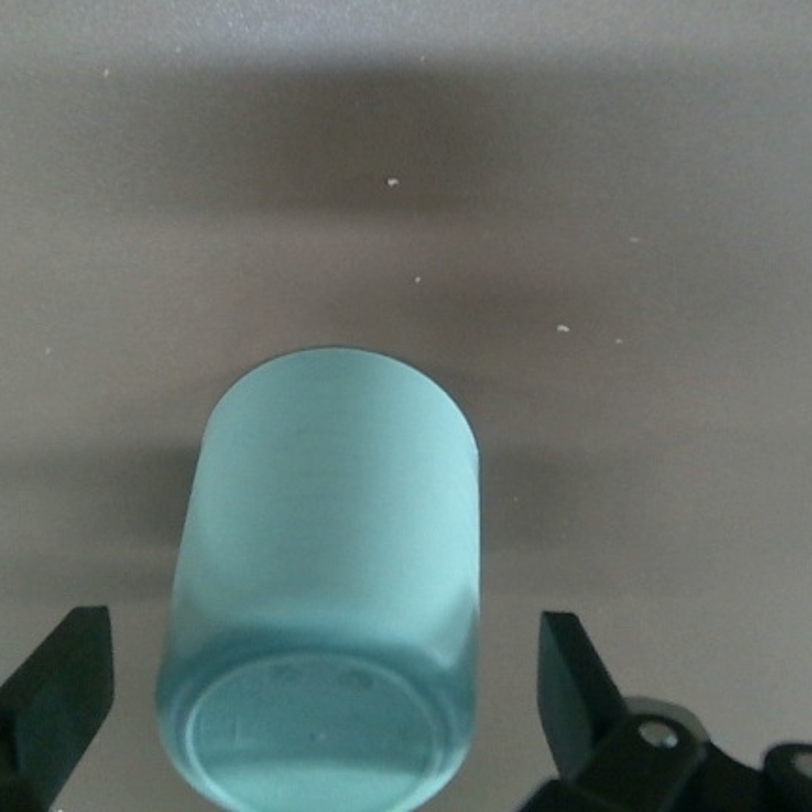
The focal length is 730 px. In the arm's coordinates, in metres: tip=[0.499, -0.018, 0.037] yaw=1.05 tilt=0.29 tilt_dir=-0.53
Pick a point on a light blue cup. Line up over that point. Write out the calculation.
Light blue cup: pixel (315, 689)
Going straight down, the gripper lands at: (333, 628)
Error right in the image ≈ -0.001 m
Error up in the image ≈ 0.026 m (measured in the arm's xy plane; from this camera angle, the point appears below the landing spot)
Image right, in the arm's axes = (cos(yaw), sin(yaw)) = (cos(1.05), sin(1.05)) = (0.498, 0.867)
Image up, in the arm's axes = (-sin(yaw), cos(yaw)) = (-0.867, 0.498)
Move = error right · image right + error up · image up = -0.001 · (0.498, 0.867) + 0.026 · (-0.867, 0.498) = (-0.023, 0.012) m
Target = tip + move = (0.499, -0.018) + (-0.023, 0.012) = (0.476, -0.006) m
Distance to move = √((-0.023)² + 0.012²) = 0.026 m
Lined up already (within 0.02 m)? 0.026 ≥ 0.02, so no
